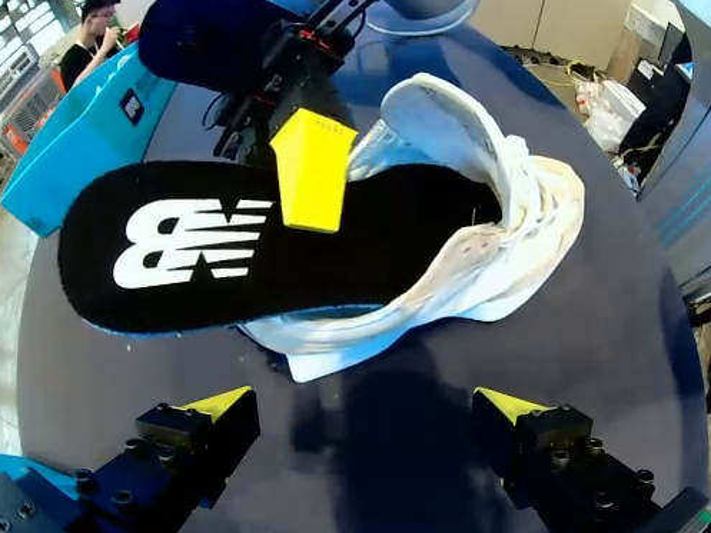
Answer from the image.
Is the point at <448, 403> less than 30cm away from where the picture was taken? yes
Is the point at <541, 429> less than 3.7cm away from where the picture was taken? no
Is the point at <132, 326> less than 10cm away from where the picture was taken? yes
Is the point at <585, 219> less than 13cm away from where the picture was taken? no
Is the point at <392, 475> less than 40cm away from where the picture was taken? yes
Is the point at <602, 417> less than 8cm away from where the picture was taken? no
